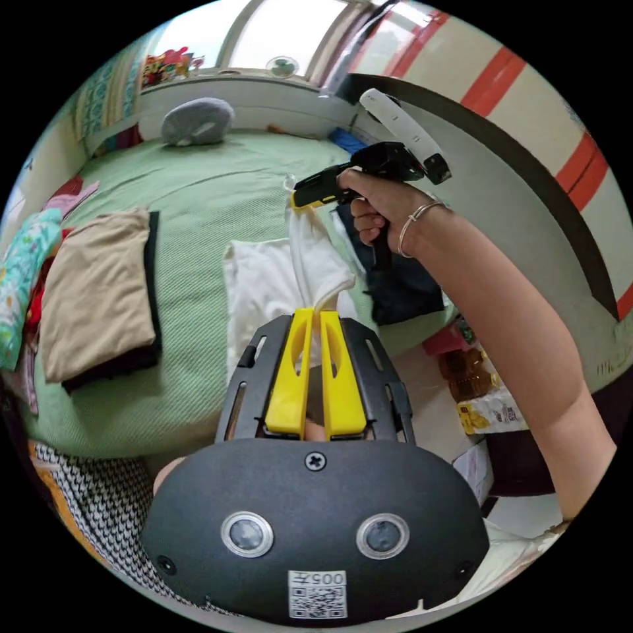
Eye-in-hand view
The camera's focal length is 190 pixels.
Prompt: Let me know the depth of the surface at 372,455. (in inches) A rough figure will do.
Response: 2 in

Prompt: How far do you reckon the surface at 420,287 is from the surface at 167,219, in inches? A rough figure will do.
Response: 30 in

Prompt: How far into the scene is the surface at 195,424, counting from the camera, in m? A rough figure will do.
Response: 0.28 m

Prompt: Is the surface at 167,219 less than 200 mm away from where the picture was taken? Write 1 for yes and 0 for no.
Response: 0

